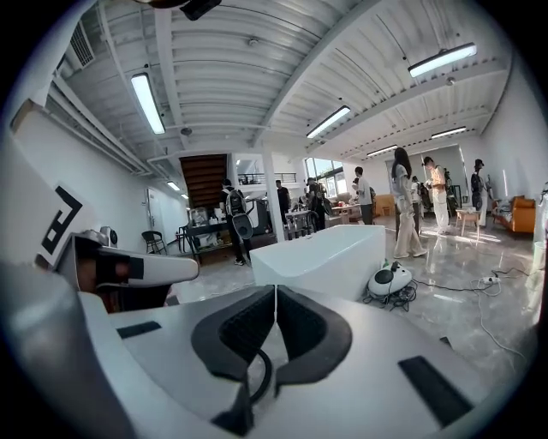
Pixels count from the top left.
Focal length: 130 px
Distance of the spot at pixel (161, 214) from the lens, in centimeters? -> Maybe 384.8 centimeters.
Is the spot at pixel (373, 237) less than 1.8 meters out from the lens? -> yep
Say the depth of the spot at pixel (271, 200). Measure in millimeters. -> It's about 3437 millimeters away.
